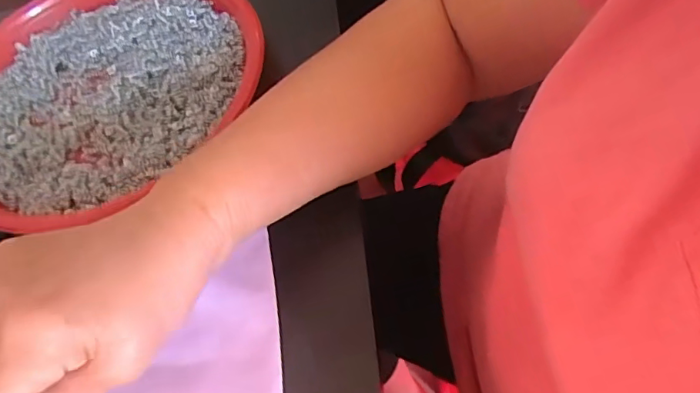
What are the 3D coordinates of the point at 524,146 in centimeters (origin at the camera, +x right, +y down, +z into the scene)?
(9.1, -2.7, 27.4)

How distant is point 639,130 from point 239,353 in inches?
8.97

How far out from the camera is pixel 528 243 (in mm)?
270

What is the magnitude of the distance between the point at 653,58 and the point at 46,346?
0.842 feet

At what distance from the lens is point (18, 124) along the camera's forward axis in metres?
0.40

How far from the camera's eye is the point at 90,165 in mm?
367

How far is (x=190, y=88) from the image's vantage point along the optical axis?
1.269 ft

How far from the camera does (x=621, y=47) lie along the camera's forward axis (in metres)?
0.21

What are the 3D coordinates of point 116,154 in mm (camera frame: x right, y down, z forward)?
(-159, -30, 374)

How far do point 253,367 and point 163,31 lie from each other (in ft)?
0.86

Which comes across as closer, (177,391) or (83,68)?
(177,391)

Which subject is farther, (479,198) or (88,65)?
(479,198)

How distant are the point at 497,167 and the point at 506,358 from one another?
243mm

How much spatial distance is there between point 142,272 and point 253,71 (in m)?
0.19

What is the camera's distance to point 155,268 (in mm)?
241

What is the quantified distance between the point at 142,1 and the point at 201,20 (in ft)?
0.20

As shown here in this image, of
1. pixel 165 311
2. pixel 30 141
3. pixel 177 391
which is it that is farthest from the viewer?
pixel 30 141

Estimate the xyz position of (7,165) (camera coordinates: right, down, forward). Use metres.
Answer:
(-0.234, -0.022, 0.379)

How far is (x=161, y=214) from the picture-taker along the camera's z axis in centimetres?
25.4

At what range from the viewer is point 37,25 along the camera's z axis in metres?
0.45

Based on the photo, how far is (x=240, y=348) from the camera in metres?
0.30

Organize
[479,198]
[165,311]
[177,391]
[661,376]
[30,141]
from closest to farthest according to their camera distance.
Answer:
[661,376] < [165,311] < [177,391] < [30,141] < [479,198]

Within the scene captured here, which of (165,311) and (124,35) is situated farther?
(124,35)
